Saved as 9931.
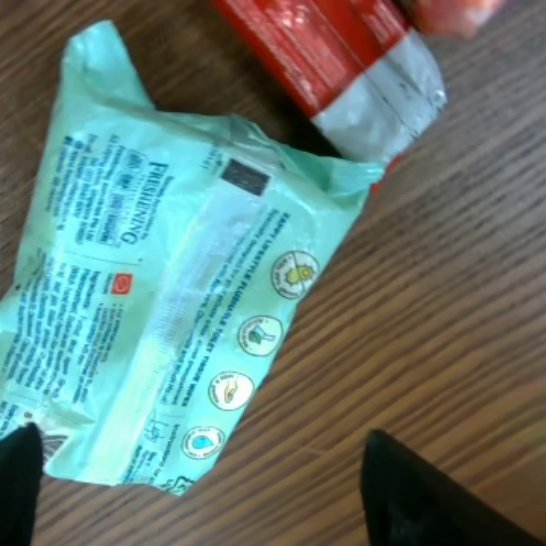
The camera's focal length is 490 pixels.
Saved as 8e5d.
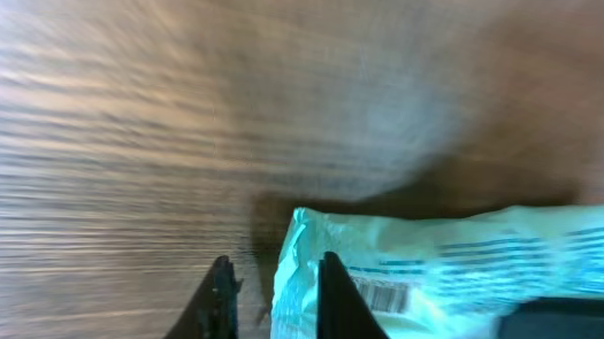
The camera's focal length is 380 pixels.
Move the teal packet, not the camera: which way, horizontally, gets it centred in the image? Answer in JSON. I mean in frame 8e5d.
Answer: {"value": "left"}
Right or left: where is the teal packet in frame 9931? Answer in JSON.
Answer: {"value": "left"}
